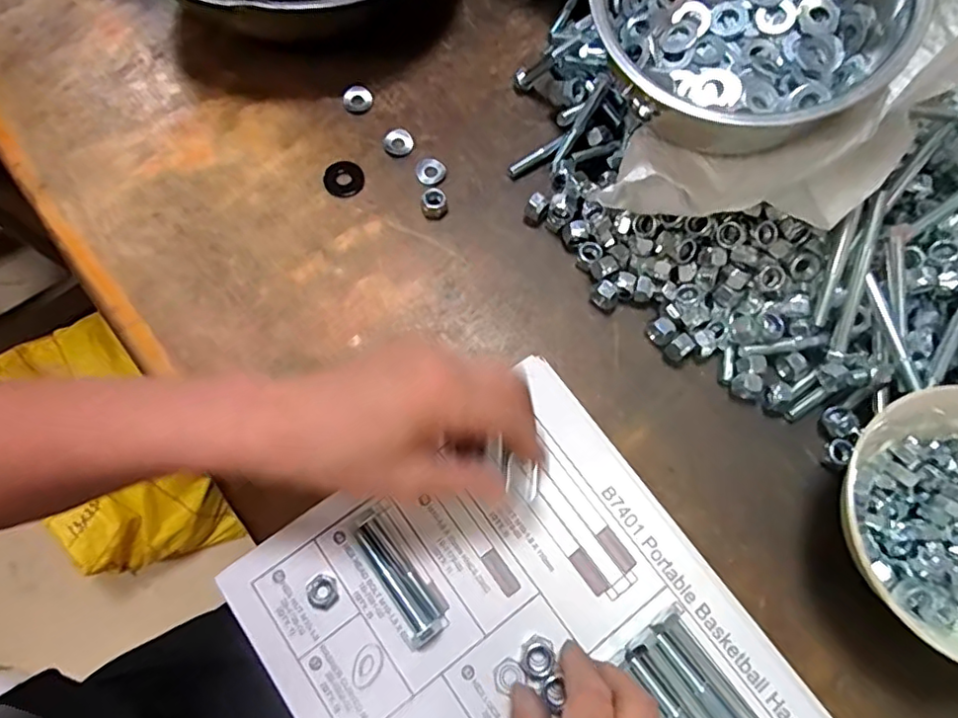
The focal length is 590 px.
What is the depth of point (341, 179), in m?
0.428
